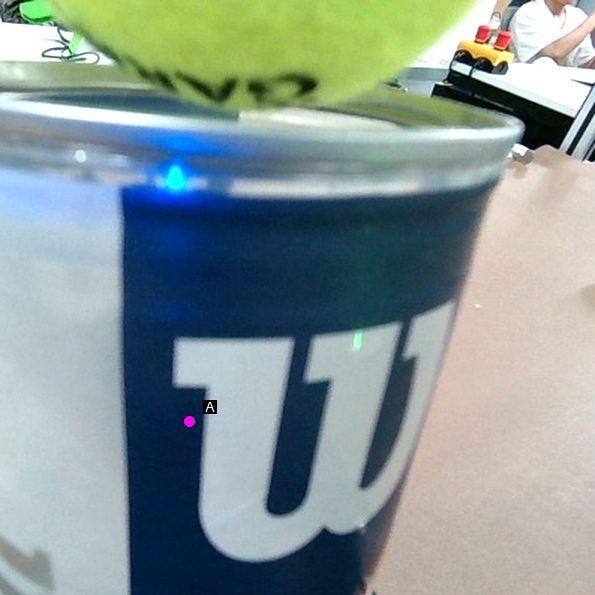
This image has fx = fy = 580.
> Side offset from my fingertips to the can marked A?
0.7 centimetres to the right
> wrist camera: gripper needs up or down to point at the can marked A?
up
